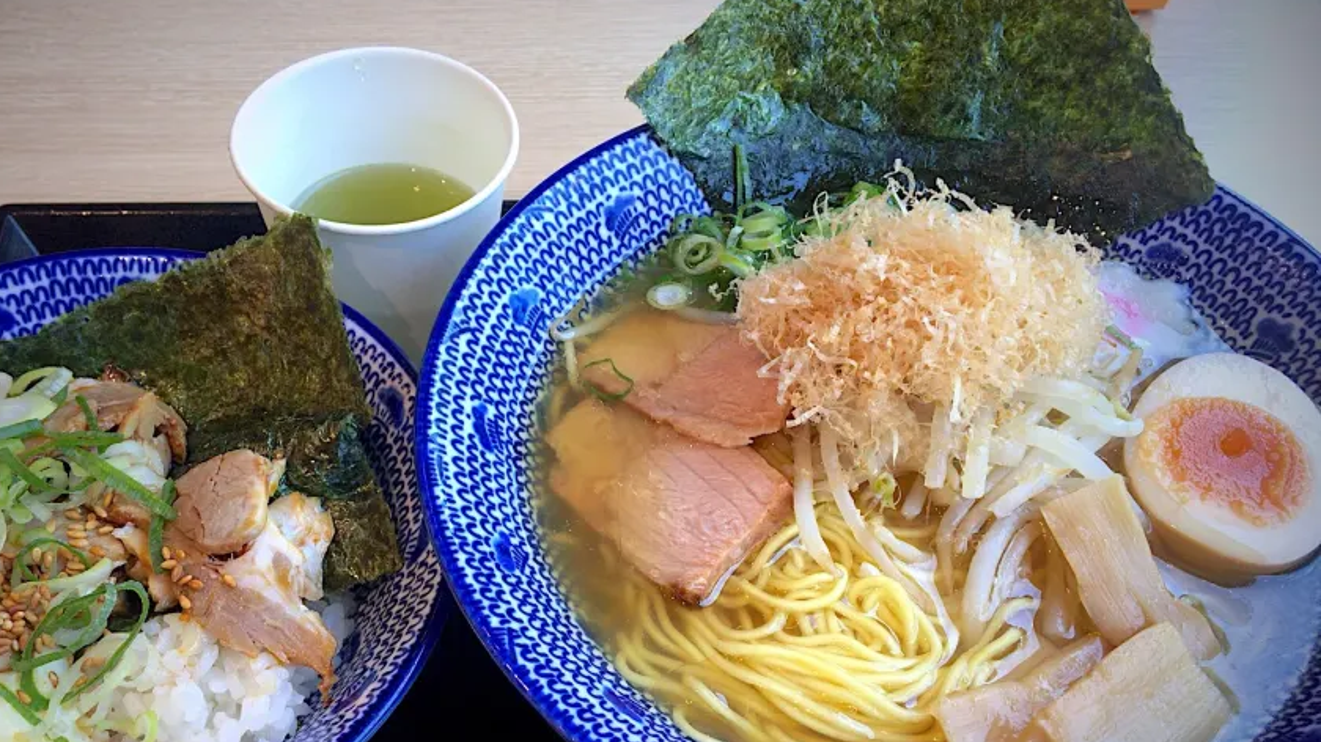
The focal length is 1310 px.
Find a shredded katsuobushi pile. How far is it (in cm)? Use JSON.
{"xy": [922, 321], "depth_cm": 31.2}
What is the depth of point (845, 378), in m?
0.318
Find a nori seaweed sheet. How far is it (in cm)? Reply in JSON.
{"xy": [236, 373], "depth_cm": 33.4}
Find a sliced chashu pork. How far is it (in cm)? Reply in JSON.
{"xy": [666, 495], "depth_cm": 32.5}
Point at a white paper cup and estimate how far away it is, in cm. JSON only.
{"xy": [382, 132], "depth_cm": 38.4}
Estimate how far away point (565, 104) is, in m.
0.482
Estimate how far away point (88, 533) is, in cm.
30.2
